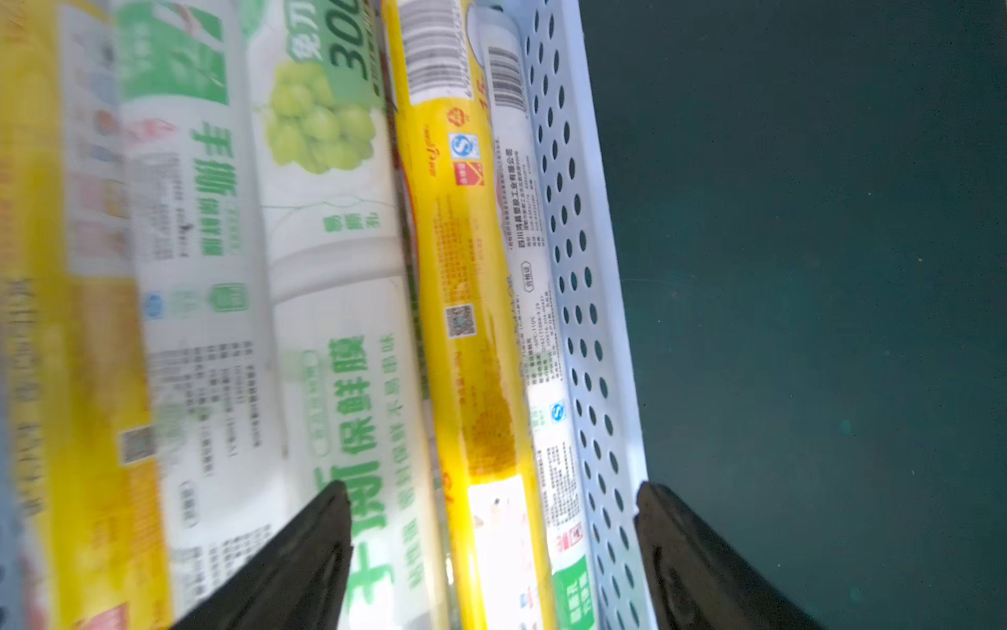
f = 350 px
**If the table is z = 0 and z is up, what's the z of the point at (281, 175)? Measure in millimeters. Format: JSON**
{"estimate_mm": 88}

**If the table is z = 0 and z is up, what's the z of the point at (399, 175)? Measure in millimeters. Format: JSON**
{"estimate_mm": 69}

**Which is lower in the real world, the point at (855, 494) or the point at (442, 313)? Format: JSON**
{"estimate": "point at (855, 494)"}

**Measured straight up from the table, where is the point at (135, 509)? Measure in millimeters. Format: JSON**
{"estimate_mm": 78}

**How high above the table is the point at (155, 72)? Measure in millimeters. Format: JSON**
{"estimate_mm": 84}

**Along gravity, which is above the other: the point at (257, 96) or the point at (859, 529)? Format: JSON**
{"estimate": "point at (257, 96)"}

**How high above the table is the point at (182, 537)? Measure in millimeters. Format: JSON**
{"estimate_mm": 85}

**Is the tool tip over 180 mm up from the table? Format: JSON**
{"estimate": false}

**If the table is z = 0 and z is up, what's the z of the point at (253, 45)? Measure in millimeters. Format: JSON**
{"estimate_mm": 85}

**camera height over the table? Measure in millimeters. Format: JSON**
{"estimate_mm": 209}

